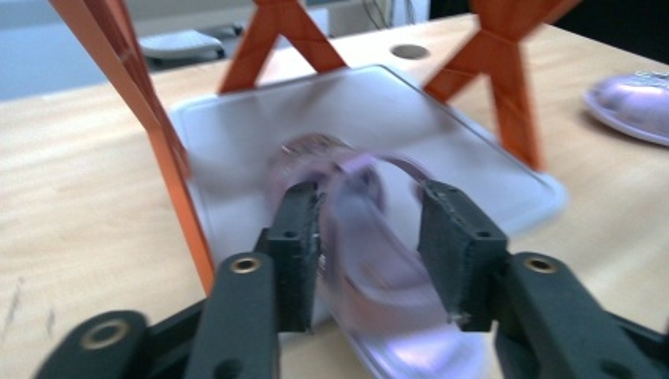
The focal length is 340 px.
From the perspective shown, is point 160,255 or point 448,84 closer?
point 160,255

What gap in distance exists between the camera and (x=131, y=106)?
0.444 feet

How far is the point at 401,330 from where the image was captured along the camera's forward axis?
0.10 metres

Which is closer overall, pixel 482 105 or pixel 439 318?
pixel 439 318

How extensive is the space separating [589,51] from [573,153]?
254 millimetres

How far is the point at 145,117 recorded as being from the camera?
0.15 m

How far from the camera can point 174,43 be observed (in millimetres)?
1693

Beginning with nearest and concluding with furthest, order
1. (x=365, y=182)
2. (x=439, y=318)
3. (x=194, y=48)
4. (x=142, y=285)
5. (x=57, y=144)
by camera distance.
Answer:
(x=439, y=318), (x=365, y=182), (x=142, y=285), (x=57, y=144), (x=194, y=48)

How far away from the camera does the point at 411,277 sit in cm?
11.7

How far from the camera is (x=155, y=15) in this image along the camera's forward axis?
1238 mm

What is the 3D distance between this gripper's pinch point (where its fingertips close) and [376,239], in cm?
2.1

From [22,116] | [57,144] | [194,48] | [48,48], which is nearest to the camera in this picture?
[57,144]

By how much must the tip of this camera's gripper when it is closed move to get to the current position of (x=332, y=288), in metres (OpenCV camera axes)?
(-0.010, 0.026, 0.002)

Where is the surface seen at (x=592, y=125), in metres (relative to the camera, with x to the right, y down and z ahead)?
(0.239, -0.060, 0.315)

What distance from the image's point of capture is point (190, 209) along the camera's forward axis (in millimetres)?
168

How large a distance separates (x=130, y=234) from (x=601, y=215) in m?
0.32

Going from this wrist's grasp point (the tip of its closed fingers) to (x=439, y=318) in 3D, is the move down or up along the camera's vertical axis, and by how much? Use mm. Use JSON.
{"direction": "down", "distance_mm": 33}

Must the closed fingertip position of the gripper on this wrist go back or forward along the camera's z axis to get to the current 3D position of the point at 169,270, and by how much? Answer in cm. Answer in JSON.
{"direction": "forward", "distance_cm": 9.1}

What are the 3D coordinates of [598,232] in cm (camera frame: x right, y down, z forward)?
(17.3, 2.8, 22.3)

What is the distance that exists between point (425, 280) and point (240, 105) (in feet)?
0.87

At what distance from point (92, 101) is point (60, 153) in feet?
0.29

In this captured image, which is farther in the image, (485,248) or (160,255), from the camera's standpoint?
(160,255)

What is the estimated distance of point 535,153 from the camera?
247mm

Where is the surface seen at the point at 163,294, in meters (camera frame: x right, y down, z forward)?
(-0.097, 0.059, 0.193)

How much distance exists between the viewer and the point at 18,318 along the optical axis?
184mm

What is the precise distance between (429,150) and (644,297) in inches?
6.19

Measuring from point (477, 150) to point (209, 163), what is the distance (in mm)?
210
